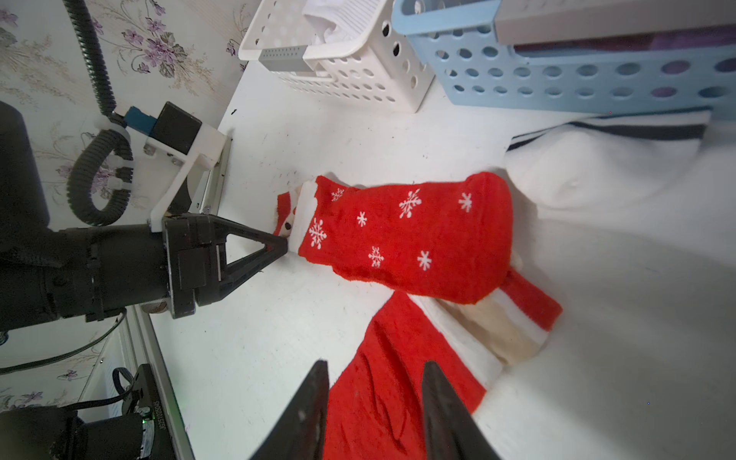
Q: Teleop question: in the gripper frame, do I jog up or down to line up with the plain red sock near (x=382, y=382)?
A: For pointing at the plain red sock near (x=382, y=382), the required vertical shift in the gripper's own frame is down.
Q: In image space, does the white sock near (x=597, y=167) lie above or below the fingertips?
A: The white sock near (x=597, y=167) appears above the fingertips in the shot.
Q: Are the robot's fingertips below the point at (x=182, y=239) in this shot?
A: Yes.
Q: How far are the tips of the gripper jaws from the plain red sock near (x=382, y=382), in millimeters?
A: The plain red sock near (x=382, y=382) is 92 millimeters away.
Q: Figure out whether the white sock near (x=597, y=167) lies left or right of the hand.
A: Pretty sure it's right.
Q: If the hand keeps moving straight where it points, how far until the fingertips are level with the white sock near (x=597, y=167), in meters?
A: About 0.06 meters, forward only.
